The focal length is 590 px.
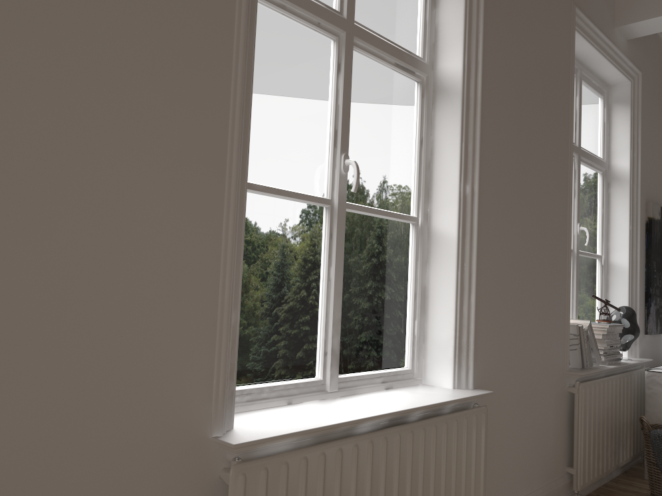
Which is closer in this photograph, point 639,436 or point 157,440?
point 157,440

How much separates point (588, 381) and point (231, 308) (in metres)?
2.28

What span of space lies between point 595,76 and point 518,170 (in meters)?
1.76

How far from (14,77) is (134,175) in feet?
0.95

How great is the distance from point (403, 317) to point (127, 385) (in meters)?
1.30

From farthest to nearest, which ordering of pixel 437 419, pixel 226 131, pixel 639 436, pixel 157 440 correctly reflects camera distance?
pixel 639 436, pixel 437 419, pixel 226 131, pixel 157 440

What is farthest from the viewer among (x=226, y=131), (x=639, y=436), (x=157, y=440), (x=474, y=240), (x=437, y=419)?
(x=639, y=436)

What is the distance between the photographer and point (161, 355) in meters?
1.32

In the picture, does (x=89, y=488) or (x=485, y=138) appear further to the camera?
(x=485, y=138)

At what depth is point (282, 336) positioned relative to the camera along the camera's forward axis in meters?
1.86

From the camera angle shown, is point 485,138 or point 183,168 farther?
point 485,138

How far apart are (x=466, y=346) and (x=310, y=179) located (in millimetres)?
920

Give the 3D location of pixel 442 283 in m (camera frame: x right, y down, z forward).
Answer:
(0.44, 0.14, 2.34)

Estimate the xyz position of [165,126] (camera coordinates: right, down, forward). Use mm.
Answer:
(-372, -274, 1329)

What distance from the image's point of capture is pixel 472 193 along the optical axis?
2.34 metres

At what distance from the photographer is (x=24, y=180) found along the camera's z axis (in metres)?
1.11

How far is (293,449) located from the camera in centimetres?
156

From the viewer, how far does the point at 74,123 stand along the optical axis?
1178mm

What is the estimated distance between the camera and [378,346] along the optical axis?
7.28ft

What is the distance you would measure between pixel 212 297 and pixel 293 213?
0.56 metres

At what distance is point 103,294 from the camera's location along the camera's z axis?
48.0 inches

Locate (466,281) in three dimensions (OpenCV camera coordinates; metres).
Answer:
(0.53, 0.13, 2.31)

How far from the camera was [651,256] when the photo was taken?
4018 millimetres
